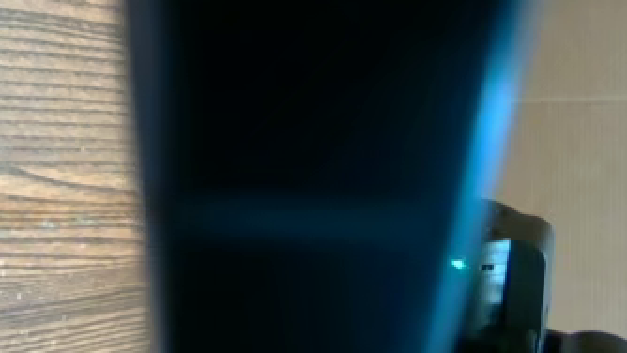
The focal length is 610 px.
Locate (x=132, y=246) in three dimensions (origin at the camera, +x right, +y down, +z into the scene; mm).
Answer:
(-117, 45, 385)

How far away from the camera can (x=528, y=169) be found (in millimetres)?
1033

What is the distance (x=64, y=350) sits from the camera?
33.9 centimetres

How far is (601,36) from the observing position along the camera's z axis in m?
1.00

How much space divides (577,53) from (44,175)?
91.7 centimetres

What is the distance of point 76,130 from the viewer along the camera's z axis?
33.8 cm

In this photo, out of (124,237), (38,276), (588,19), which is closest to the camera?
(38,276)

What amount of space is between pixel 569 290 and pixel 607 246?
8.7cm

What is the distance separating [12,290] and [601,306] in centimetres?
91.3

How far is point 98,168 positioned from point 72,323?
9.1 centimetres

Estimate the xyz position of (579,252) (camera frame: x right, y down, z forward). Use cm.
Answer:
(40.5, 11.5, 100.4)

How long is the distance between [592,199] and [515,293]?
2.420 ft

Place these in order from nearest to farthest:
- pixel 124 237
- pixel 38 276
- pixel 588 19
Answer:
pixel 38 276, pixel 124 237, pixel 588 19

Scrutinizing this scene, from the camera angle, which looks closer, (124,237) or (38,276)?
(38,276)

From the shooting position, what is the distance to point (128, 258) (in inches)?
15.11

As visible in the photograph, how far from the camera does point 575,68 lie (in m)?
1.01

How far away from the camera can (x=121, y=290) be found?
1.240ft

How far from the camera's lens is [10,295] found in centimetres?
30.4

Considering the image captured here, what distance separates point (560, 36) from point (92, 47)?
872 mm

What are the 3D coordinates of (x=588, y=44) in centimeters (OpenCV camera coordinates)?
(43.2, -21.2, 100.7)

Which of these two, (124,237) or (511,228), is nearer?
(511,228)

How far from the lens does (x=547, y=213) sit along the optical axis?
102.5 cm
